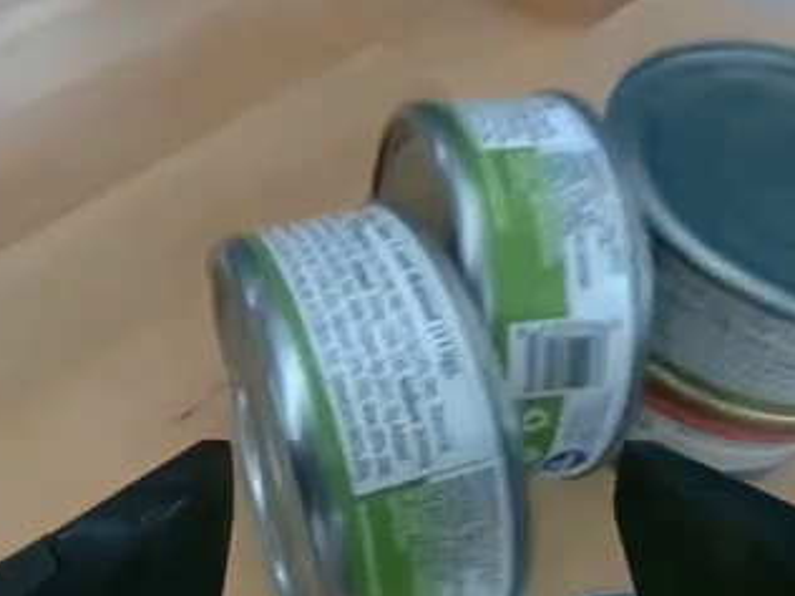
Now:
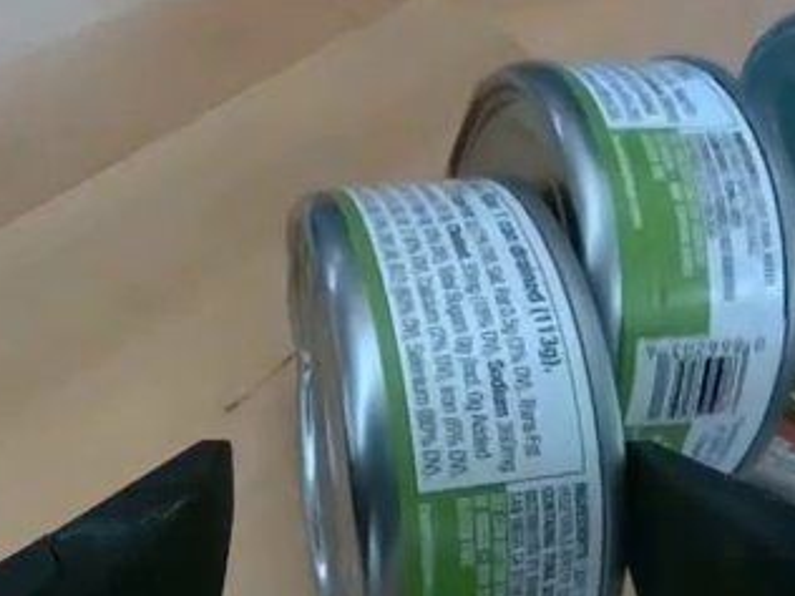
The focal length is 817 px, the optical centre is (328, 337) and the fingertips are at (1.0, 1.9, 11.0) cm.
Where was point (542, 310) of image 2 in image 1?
[439, 327]
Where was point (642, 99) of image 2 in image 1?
[511, 125]
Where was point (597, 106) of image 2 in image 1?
[473, 133]
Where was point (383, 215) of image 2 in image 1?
[295, 257]
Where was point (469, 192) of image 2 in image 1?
[365, 225]
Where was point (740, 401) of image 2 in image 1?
[606, 374]
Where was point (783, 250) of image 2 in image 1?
[628, 244]
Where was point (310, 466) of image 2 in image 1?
[257, 480]
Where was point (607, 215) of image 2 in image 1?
[480, 223]
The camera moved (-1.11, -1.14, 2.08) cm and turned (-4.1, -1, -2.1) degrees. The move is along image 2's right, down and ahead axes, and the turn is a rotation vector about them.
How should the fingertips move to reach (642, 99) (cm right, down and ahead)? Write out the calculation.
In image 1: (511, 125)
Lens distortion: small
Without the rotation = (511, 125) rotated by (4.1, 1, 2.1) degrees = (539, 68)
Shift in x = 539 − 642 = -103 px
Pixels from centre = 539 − 328 = 211 px
Depth = (focal length × move right − pixels from centre × move ahead) ÷ shift = (817 × (-1.11) − 211 × 2.08) ÷ (-103) = (-906.87 − 438.88) ÷ (-103) = -1345.75 ÷ (-103) = 13.1 cm
Right of the camera = (x − centre x) × depth ÷ focal length = (642 − 328) × 13.1 ÷ 817 = 5.0 cm
Down from the camera = (y − centre y) × depth ÷ focal length = (99 − 337) × 13.1 ÷ 817 = -3.8 cm
Offset = (right, down, depth) − fingertips = (5.0, -3.8, 13.1) − (1.0, 1.9, 11.0) = (4.0, -5.7, 2.1) cm
Between the fingers? no
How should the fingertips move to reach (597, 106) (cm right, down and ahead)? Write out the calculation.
In image 1: (473, 133)
Lens distortion: small
Without the rotation = (473, 133) rotated by (4.1, 1, 2.1) degrees = (500, 75)
Shift in x = 500 − 597 = -97 px
Pixels from centre = 500 − 328 = 172 px
Depth = (focal length × move right − pixels from centre × move ahead) ÷ shift = (817 × (-1.11) − 172 × 2.08) ÷ (-97) = (-906.87 − 357.76) ÷ (-97) = -1264.63 ÷ (-97) = 13.0 cm
Right of the camera = (x − centre x) × depth ÷ focal length = (597 − 328) × 13.0 ÷ 817 = 4.3 cm
Down from the camera = (y − centre y) × depth ÷ focal length = (106 − 337) × 13.0 ÷ 817 = -3.7 cm
Offset = (right, down, depth) − fingertips = (4.3, -3.7, 13.0) − (1.0, 1.9, 11.0) = (3.3, -5.6, 2.0) cm
Between the fingers? no
